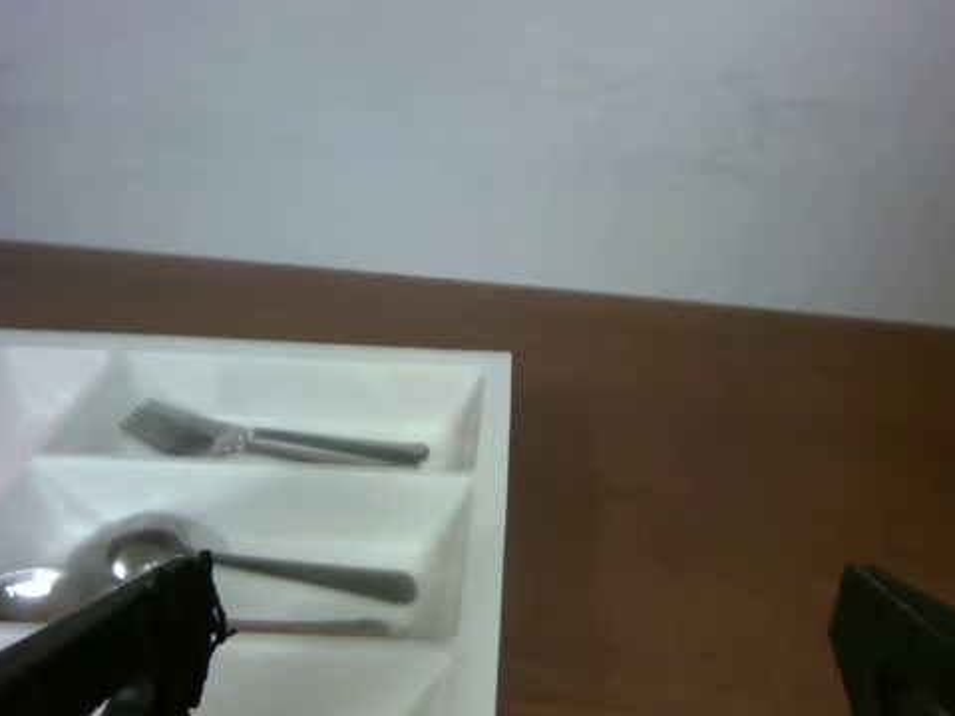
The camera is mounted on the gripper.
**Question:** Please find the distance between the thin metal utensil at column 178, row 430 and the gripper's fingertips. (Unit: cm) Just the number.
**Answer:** 40.6

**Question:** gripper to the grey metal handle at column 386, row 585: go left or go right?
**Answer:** left

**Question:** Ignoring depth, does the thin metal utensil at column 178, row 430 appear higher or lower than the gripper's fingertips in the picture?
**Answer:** higher

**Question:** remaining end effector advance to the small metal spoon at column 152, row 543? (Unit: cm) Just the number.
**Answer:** 20.4

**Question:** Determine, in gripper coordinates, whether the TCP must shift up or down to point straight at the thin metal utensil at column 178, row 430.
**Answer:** down

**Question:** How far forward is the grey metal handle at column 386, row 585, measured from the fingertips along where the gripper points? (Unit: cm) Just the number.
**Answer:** 18.9

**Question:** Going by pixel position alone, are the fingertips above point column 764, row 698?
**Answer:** yes

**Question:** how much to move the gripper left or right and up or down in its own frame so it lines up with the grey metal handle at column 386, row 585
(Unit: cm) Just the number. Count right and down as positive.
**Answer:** -7.2, 18.3

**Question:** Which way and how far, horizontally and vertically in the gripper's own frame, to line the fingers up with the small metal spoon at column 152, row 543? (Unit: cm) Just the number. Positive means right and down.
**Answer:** -20.3, 16.9

